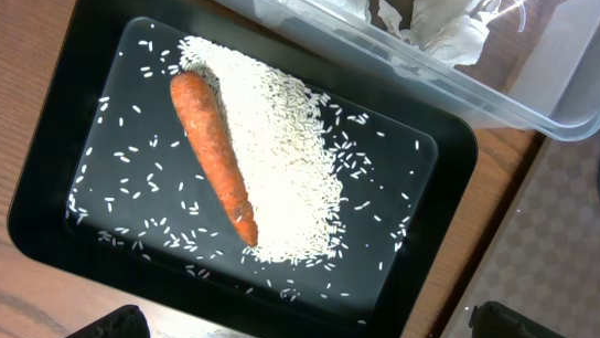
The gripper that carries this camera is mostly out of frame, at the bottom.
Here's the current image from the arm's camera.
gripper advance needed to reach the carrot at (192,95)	169 millimeters
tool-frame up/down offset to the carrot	up by 28 millimeters
